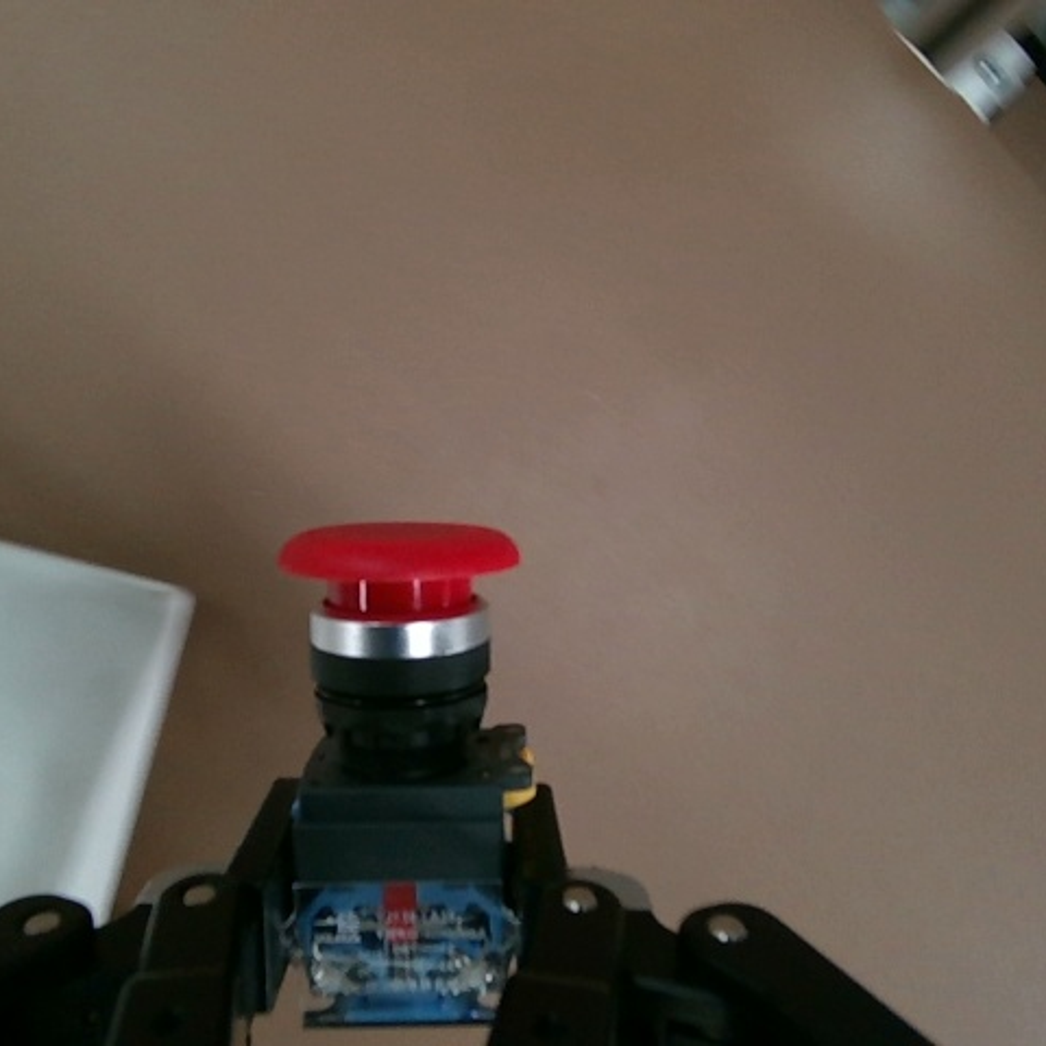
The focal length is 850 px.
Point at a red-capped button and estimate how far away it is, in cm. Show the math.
Pixel: (410, 572)
Endpoints: (288, 570), (495, 570)
Size in pixels = 495 − 288 = 207 px
Actual size ≈ 3.3 cm
Distance = focal length × actual size ÷ size in pixels = 850 × 3.3 ÷ 207 = 13.6 cm
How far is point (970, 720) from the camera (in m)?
0.42
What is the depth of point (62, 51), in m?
0.39
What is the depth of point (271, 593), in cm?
39.8
